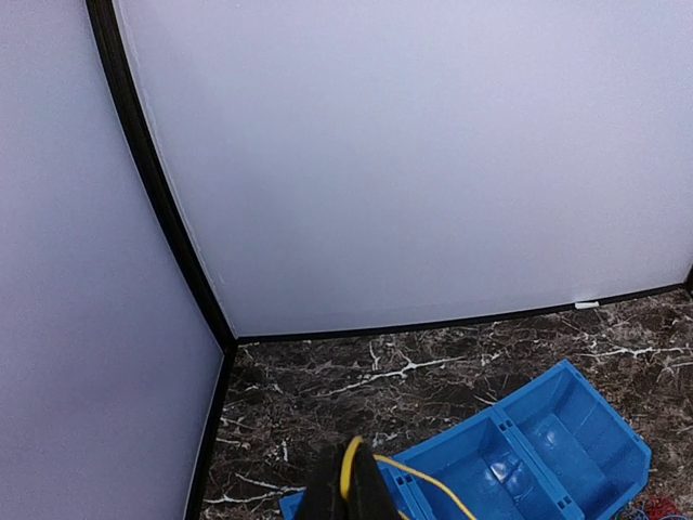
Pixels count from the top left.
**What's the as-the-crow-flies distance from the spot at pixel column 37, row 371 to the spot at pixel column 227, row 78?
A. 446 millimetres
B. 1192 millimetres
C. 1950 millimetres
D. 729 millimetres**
A.

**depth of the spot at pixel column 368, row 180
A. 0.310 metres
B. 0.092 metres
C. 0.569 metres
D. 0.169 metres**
C.

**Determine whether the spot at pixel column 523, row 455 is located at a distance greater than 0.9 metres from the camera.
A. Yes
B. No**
B.

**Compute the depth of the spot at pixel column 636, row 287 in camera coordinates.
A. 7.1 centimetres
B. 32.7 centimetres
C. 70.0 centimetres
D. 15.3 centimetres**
C.

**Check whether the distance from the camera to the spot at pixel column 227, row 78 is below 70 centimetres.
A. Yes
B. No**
A.

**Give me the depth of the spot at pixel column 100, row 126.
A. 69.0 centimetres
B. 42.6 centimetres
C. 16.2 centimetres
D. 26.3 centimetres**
B.

